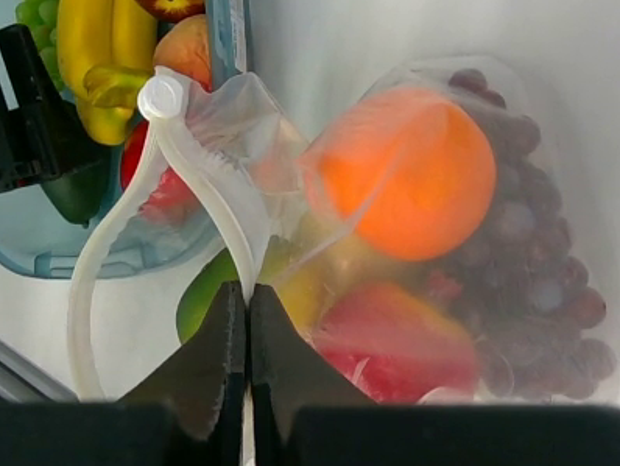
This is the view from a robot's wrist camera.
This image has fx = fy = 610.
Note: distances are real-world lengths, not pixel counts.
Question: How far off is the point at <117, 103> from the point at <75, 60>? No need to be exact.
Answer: Around 7 centimetres.

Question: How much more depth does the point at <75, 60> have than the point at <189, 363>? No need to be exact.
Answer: Around 31 centimetres.

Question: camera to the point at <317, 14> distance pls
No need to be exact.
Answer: Around 41 centimetres.

